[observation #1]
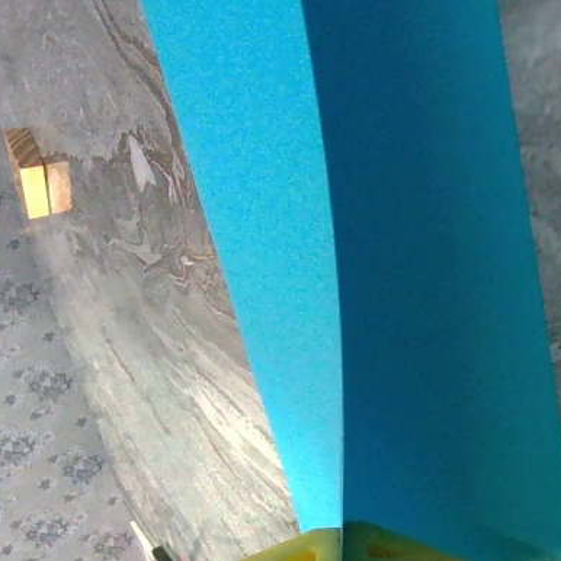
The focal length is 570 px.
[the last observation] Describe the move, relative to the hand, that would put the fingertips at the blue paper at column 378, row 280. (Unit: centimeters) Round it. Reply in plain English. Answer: About 0 centimetres to the right, 5 centimetres up and 0 centimetres back.
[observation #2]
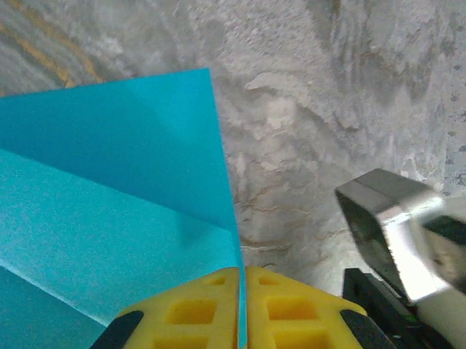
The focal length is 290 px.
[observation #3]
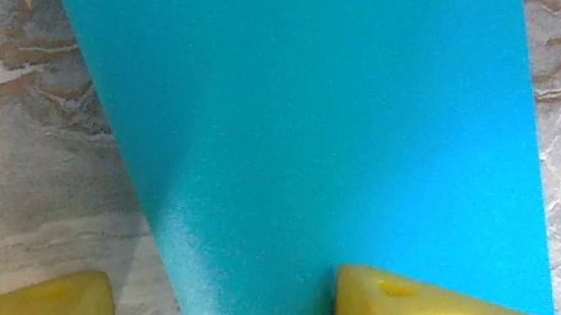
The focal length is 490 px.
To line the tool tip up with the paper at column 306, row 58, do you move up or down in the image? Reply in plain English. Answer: Head up to aim at the paper at column 306, row 58.
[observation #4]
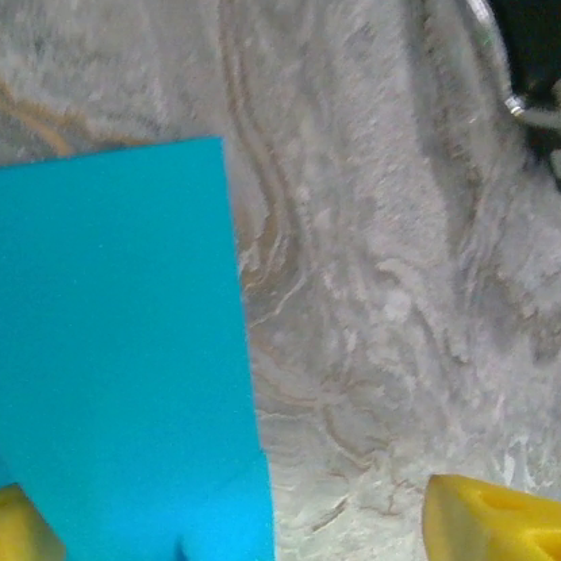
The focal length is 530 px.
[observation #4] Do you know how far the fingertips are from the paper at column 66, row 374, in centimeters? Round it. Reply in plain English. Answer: Roughly 5 centimetres.
